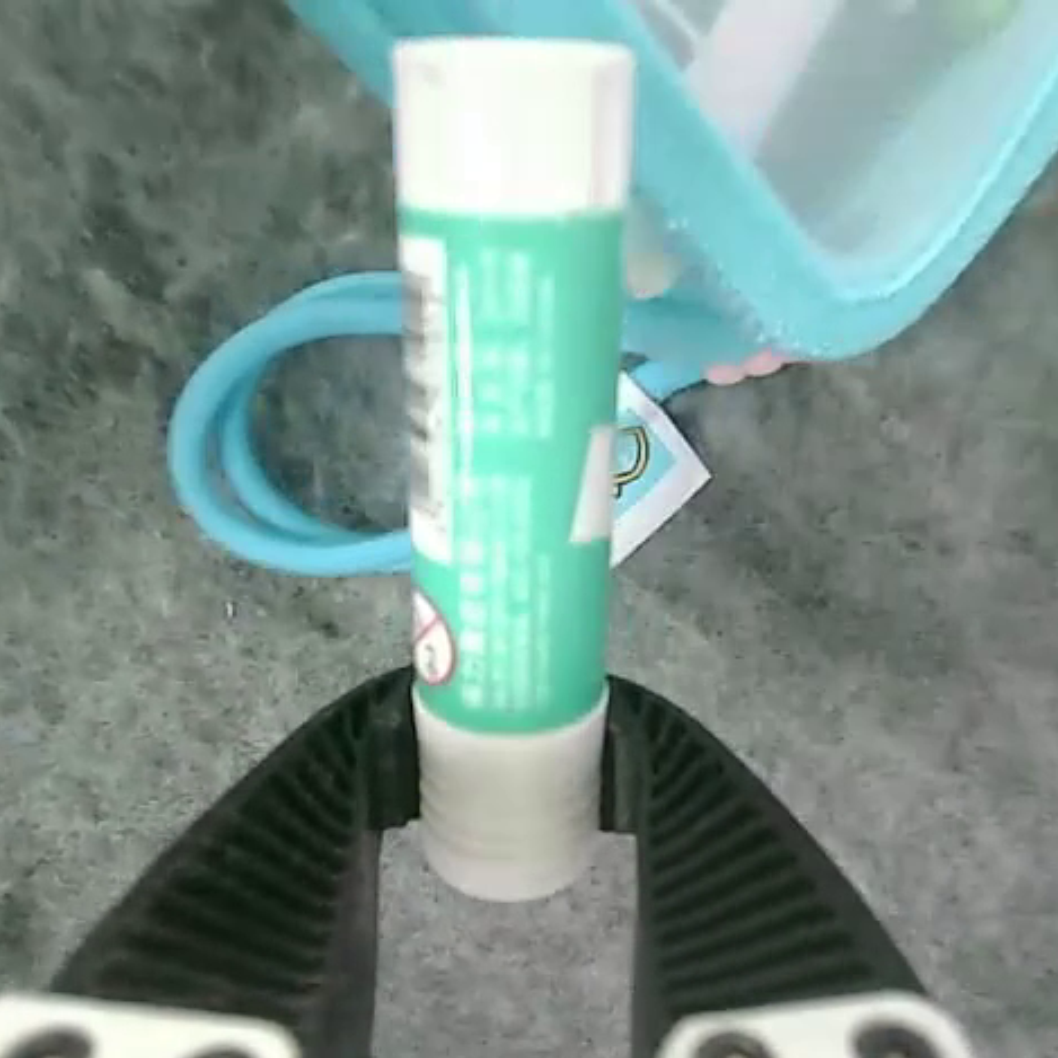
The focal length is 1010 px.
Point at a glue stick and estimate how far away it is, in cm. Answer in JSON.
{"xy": [513, 431], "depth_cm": 9.5}
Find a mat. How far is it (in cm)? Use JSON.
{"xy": [1007, 747], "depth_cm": 19.4}
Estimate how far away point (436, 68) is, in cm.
8.3
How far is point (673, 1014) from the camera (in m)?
0.080
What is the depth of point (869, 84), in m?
0.158
